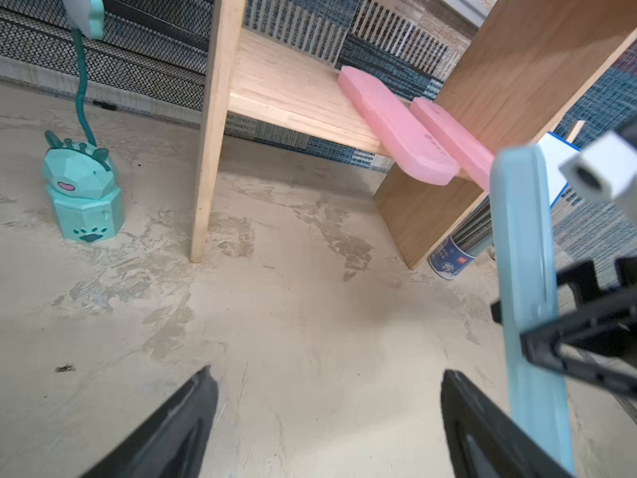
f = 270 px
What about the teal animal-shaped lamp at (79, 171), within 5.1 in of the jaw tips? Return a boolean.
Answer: False
